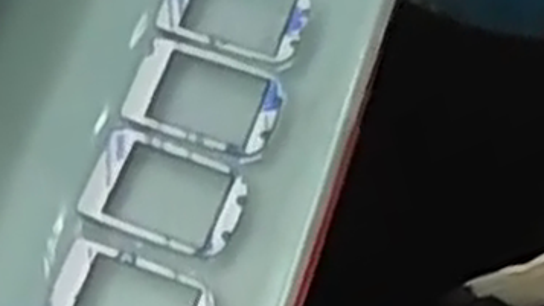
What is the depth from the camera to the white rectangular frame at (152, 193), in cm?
39.4
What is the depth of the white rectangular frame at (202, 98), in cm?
40.9
